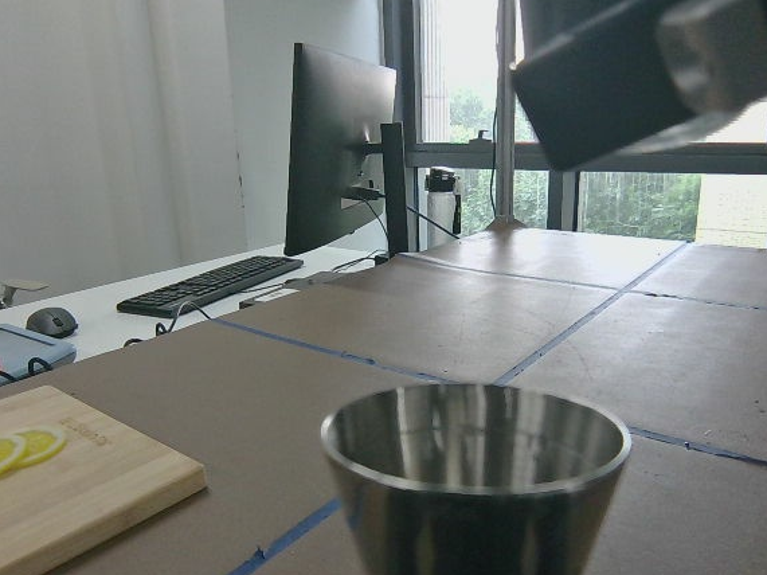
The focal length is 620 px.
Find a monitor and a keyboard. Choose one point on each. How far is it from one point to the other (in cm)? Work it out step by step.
Monitor: pixel (347, 169), depth ≈ 113.2 cm
Keyboard: pixel (215, 284), depth ≈ 130.1 cm
Difference across the image ≈ 35.3 cm
Depth difference = 130.1 - 113.2 = 16.9 cm
Distance = √(difference across the image² + depth difference²) = √(35.3² + 16.9²) = 39.1 cm
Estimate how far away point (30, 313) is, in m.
1.183
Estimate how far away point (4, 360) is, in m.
0.879
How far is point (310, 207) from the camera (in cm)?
102.0
